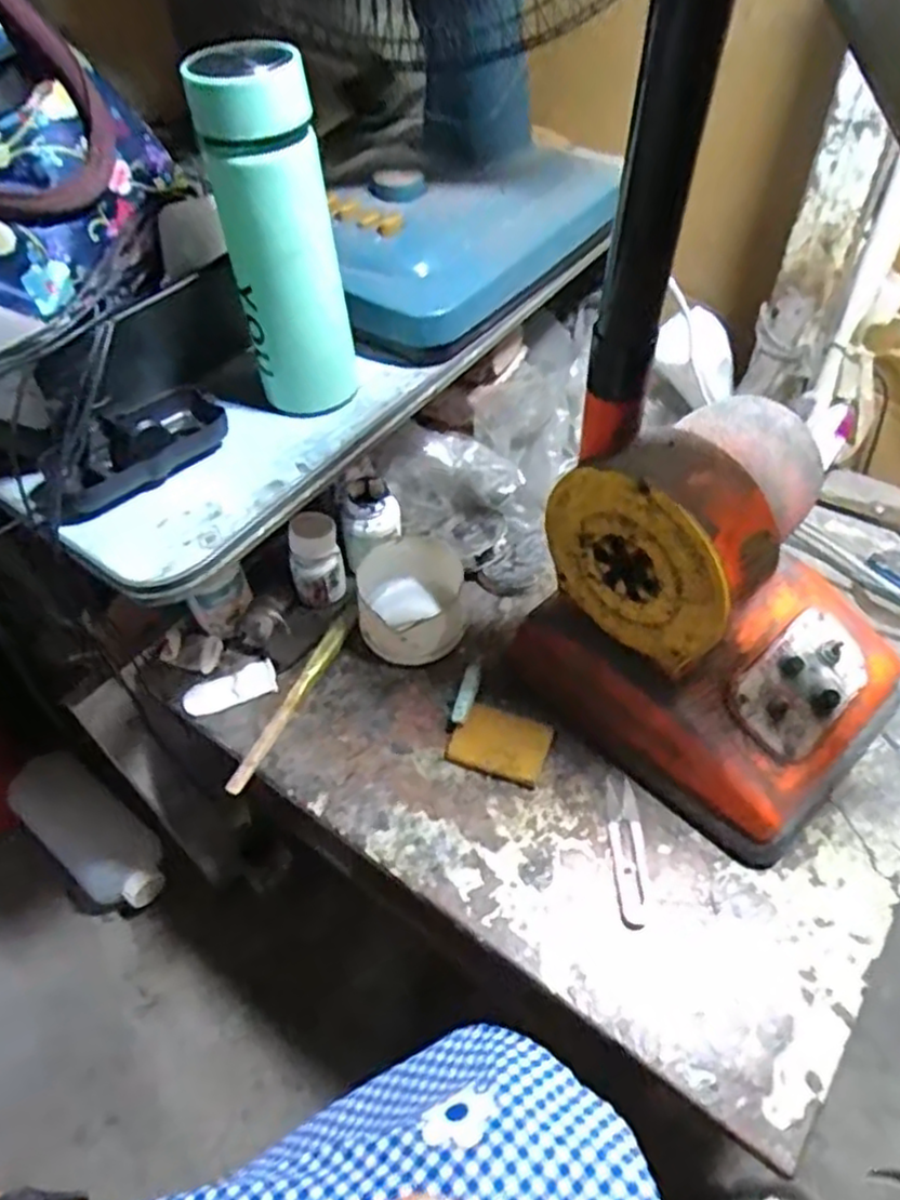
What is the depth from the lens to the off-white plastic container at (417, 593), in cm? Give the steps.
Opposite edges: (410, 536), (410, 667)
Actual size across the view ≈ 11.0 cm
Apparent size = 667 - 536 = 131 px
Focal length ≈ 750 px
Depth = focal length × actual size / apparent size = 750 × 11.0 / 131 = 63.0 cm
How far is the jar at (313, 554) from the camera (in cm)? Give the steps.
Opposite edges: (304, 511), (324, 608)
Actual size across the view ≈ 8.3 cm
Apparent size = √((324 - 304)² + (608 - 511)²) = 99 px
Depth = focal length × actual size / apparent size = 750 × 8.3 / 99 = 62.9 cm
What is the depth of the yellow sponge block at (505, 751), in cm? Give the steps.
Opposite edges: (452, 731), (545, 762)
Actual size across the view ≈ 7.4 cm
Apparent size = √((545 - 452)² + (762 - 731)²) = 98 px
Depth = focal length × actual size / apparent size = 750 × 7.4 / 98 = 56.6 cm
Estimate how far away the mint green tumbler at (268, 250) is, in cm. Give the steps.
Opposite edges: (234, 40), (327, 412)
Actual size across the view ≈ 23.5 cm
Apparent size = √((327 - 234)² + (412 - 40)²) = 383 px
Depth = focal length × actual size / apparent size = 750 × 23.5 / 383 = 46.0 cm
